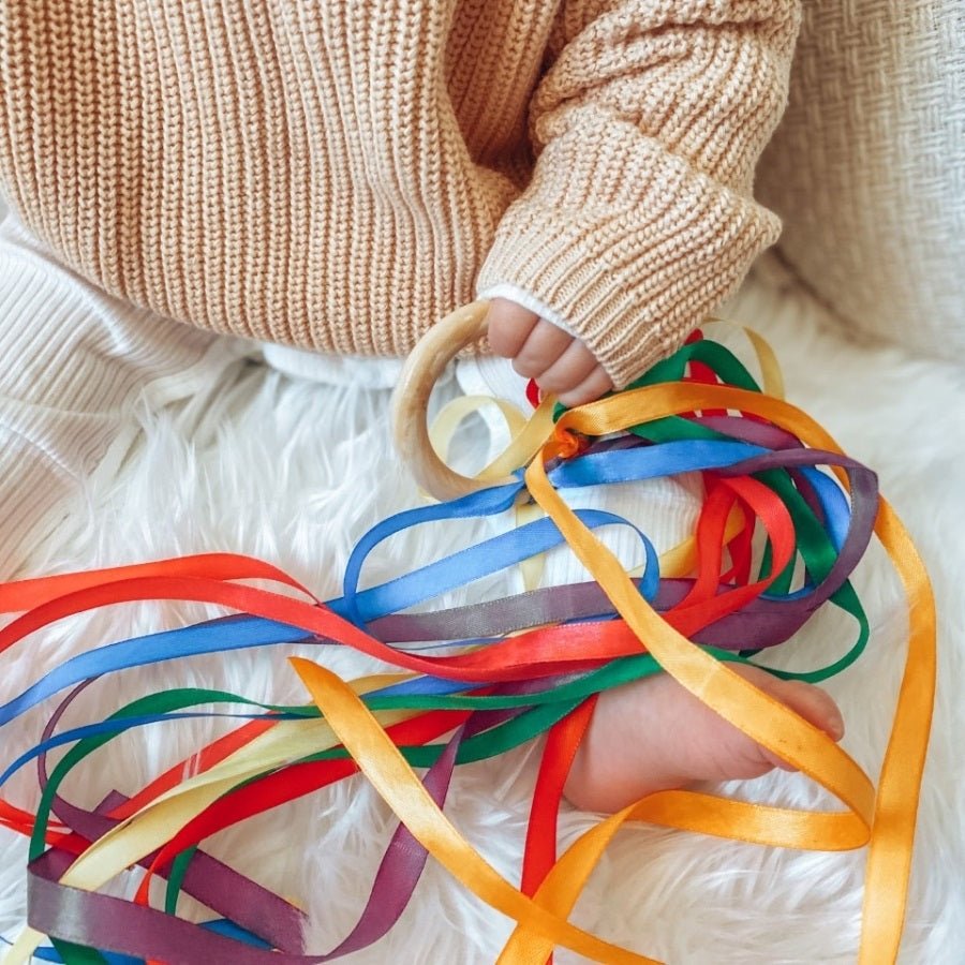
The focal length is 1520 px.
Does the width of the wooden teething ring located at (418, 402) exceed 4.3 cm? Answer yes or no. Yes
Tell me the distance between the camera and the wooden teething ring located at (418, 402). Around 54.5 cm
